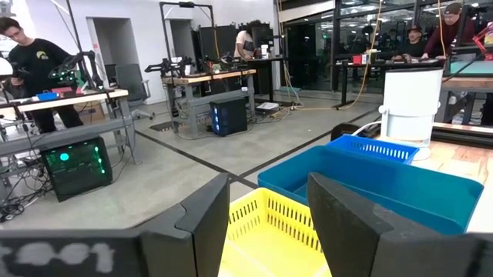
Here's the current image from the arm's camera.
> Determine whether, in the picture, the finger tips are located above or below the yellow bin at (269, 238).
Above
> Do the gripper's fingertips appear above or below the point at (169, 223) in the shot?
Above
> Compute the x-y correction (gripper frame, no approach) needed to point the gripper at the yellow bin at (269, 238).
Right by 1.8 cm, then down by 18.2 cm
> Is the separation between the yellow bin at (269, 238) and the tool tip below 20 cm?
No
